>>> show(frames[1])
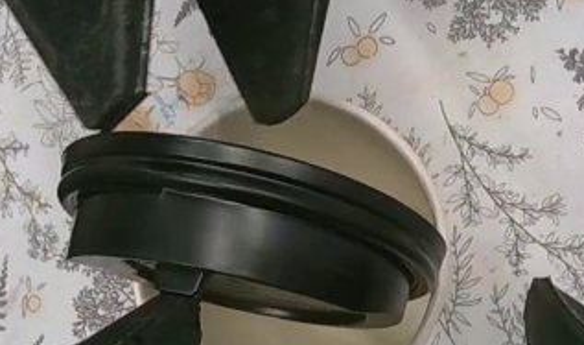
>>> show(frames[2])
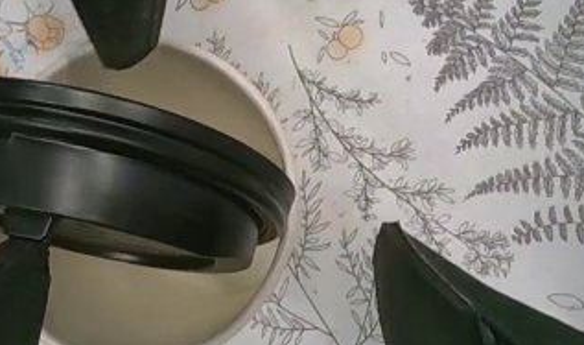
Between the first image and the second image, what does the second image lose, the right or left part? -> Left.
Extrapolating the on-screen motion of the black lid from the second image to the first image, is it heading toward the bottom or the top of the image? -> The bottom.
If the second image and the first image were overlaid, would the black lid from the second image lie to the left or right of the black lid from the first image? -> Left.
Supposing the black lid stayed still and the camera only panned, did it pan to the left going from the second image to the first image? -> Yes.
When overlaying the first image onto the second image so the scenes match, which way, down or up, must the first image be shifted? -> Up.
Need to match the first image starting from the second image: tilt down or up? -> Up.
